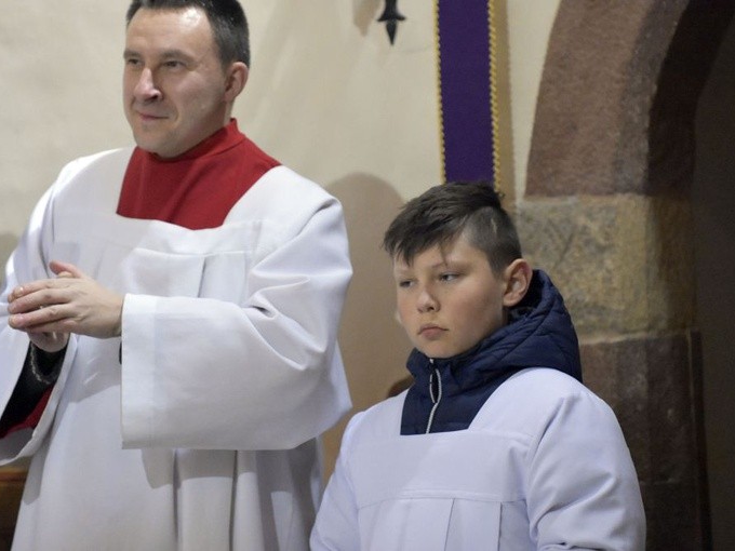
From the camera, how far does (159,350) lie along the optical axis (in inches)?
244

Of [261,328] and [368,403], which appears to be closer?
[261,328]

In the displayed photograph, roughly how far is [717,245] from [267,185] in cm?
284

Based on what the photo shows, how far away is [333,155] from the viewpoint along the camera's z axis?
910 centimetres

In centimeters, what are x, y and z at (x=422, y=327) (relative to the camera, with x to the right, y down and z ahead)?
(12, 12, 565)

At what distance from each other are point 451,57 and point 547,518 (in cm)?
342

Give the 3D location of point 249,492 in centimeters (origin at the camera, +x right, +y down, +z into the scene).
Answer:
(-30, 56, 644)

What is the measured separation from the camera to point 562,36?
7765 mm

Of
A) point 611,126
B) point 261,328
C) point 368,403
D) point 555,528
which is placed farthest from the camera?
point 368,403

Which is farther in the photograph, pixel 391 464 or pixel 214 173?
pixel 214 173

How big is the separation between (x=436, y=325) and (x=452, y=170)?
2671 mm

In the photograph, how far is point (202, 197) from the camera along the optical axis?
698cm

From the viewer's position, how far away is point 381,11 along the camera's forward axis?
29.2 feet

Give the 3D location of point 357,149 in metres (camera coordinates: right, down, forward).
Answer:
(-0.04, -0.45, 9.02)

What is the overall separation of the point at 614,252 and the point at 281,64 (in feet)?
6.82

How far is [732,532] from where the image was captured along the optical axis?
30.1 feet

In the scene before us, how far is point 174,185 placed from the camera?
23.1 ft

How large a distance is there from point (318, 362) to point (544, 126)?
5.79ft

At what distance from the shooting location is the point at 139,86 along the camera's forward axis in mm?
6755

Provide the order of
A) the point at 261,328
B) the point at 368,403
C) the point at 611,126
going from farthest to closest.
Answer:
the point at 368,403
the point at 611,126
the point at 261,328

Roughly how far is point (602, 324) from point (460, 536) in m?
2.41

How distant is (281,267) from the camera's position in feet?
21.3
